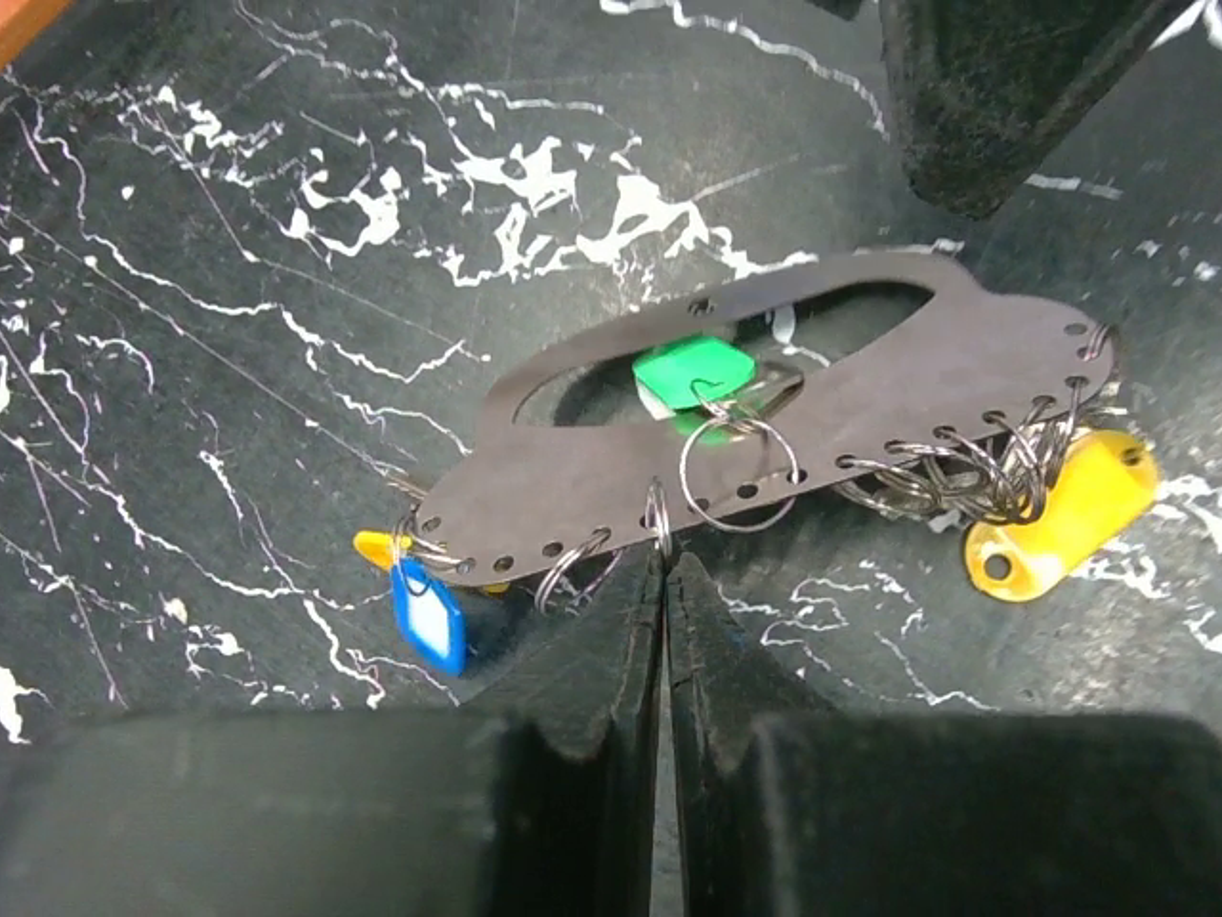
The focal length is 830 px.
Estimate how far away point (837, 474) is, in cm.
16.2
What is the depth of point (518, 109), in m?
0.249
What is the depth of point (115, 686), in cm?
24.7
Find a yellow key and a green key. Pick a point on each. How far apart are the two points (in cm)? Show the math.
Yellow key: pixel (1058, 518), depth ≈ 18.5 cm
Green key: pixel (694, 371), depth ≈ 19.6 cm
Gap across the image ≈ 8.8 cm
Depth gap = 19.6 - 18.5 = 1.1 cm
Distance = √(gap across the image² + depth gap²) = √(8.8² + 1.1²) = 8.9 cm
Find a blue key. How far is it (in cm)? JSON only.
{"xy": [428, 616], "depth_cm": 19.3}
